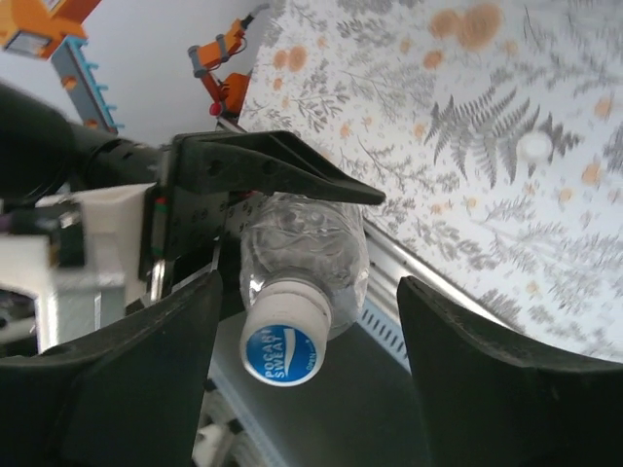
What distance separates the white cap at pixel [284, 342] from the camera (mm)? Approximately 126 millimetres.
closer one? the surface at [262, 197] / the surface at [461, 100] The surface at [262, 197].
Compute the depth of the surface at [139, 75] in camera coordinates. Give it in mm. Approximately 623 millimetres.
